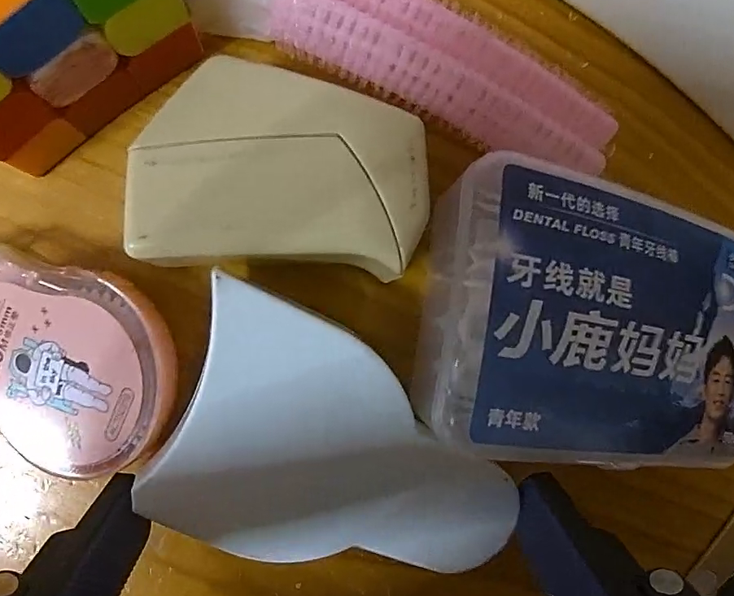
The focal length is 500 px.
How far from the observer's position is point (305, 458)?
0.09 meters

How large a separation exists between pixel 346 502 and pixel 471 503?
27mm

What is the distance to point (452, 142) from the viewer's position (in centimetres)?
12.2

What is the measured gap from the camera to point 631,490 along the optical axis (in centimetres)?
12.7

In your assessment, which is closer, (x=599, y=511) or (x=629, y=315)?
(x=629, y=315)

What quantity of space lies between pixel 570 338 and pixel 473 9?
96mm

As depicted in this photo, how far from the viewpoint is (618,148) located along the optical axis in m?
0.13

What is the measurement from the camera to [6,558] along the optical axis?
10.1cm

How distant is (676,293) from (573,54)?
0.262ft

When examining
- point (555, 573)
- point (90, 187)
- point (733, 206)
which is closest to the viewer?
point (555, 573)

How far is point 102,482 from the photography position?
107mm

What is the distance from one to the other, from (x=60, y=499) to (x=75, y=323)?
5.5 centimetres

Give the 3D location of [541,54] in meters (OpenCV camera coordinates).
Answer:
(0.051, -0.071, 0.126)

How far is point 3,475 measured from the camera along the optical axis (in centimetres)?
10.3

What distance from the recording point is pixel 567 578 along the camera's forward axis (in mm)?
76

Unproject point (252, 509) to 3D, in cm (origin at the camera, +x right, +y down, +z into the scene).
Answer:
(-2.2, 4.1, 9.0)

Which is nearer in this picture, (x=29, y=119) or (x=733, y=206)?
(x=29, y=119)
